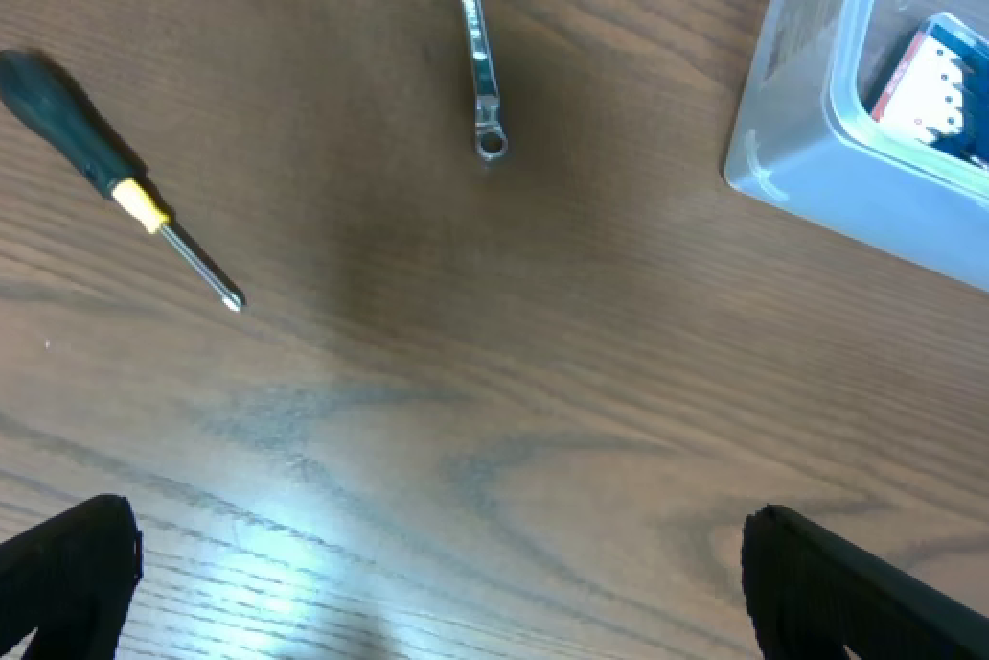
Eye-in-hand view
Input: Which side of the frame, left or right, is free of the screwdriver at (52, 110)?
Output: right
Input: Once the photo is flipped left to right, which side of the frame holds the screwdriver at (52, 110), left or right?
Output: right
